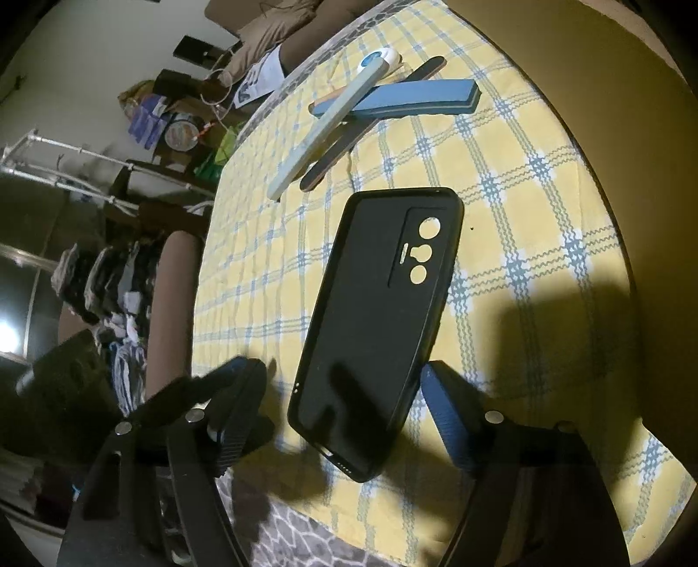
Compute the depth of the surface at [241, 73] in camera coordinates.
The camera is 29.8 in from the surface at [241, 73].
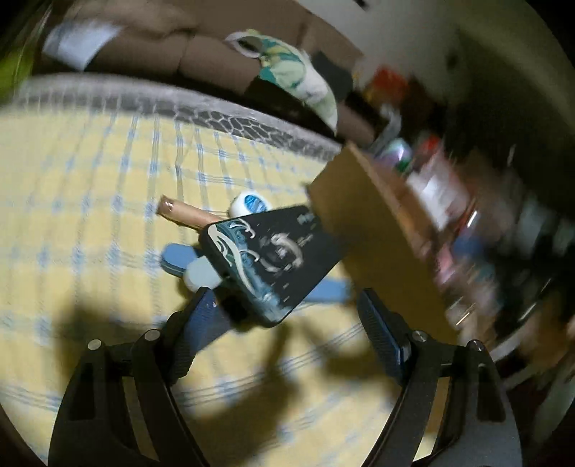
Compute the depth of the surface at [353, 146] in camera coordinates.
The camera is 9.9 in from the surface at [353, 146].
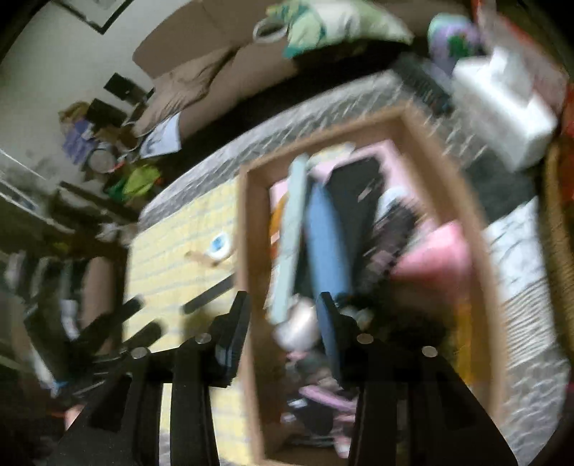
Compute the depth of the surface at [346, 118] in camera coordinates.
The camera is 13.6 in from the surface at [346, 118].
